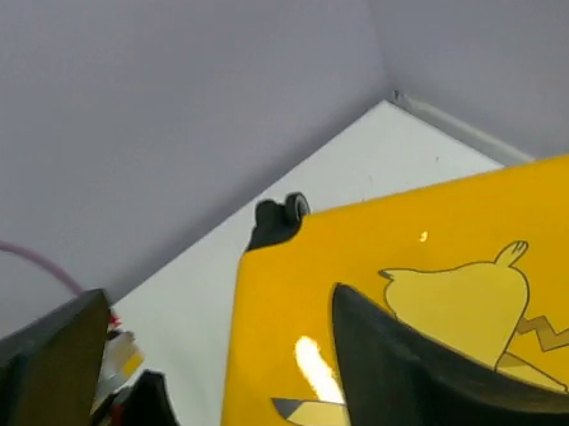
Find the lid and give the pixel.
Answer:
(439,226)

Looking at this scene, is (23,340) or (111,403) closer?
(23,340)

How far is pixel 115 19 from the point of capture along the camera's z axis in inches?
24.83

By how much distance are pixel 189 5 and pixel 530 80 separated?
45.3 centimetres

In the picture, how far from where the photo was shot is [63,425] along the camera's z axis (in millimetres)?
99

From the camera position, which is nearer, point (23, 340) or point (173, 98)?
point (23, 340)

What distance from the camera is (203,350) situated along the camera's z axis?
27.56 inches

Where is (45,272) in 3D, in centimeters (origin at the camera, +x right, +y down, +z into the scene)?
(-38.7, 9.7, 76.5)

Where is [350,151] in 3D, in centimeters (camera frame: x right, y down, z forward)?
(11.4, -10.4, 88.5)

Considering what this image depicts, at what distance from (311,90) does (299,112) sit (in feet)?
0.129

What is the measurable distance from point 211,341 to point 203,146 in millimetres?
303

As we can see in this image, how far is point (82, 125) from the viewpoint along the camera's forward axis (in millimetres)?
677

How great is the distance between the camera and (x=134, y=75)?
67.9 centimetres

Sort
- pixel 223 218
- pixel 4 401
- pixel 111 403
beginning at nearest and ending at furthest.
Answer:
1. pixel 4 401
2. pixel 111 403
3. pixel 223 218

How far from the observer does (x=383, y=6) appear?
79.4 cm

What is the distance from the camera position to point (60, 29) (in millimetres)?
604

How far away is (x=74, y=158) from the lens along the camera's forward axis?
695 millimetres

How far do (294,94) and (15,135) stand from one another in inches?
16.78
